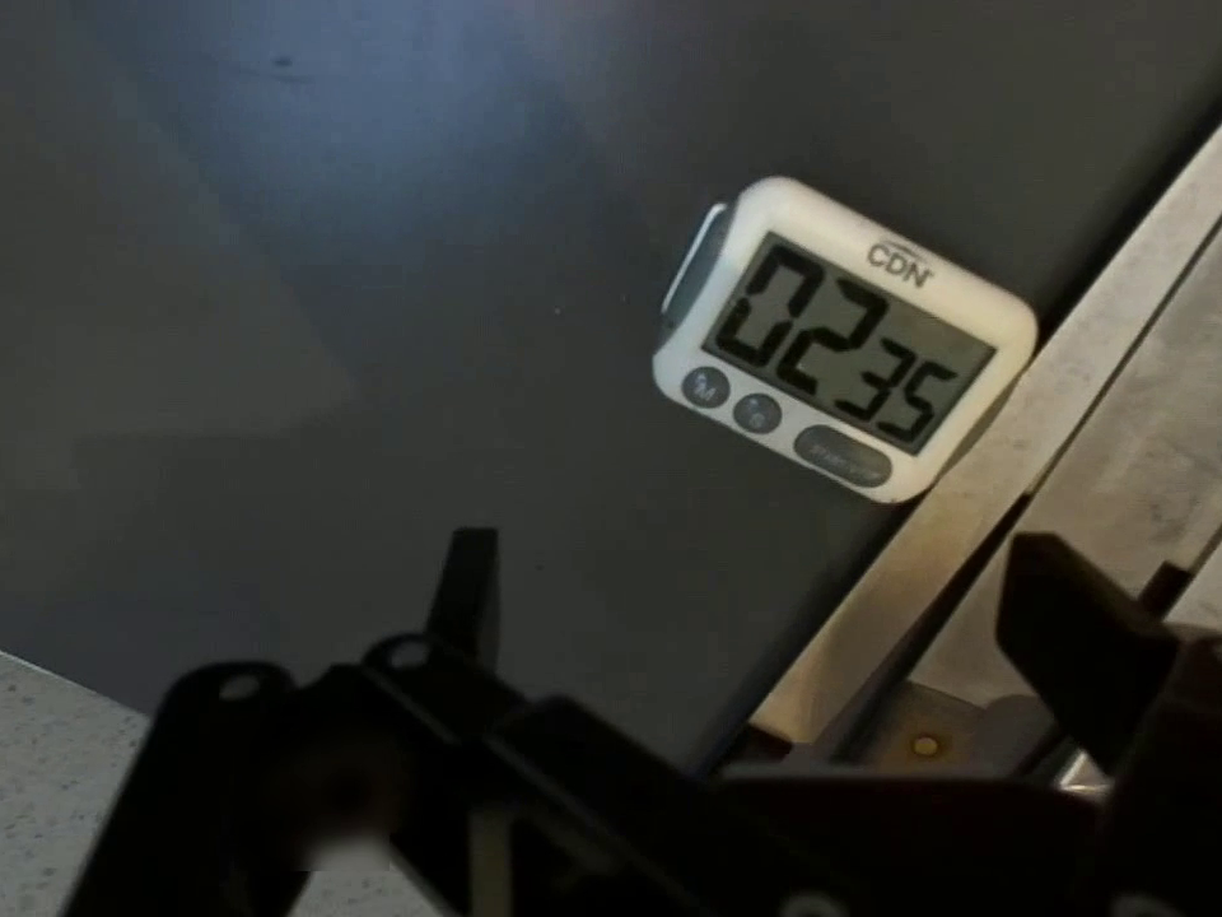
I'm wondering whether the white timer is less wide than 100 mm.
Answer:
Yep.
Quick one: depth of the white timer? No need to be exact.
Answer:
Looks like 231 mm.
What's the z-distance of the grey oval button near <828, 450> from the camera? No need to be exact.
Answer:
Somewhere near 241 mm.
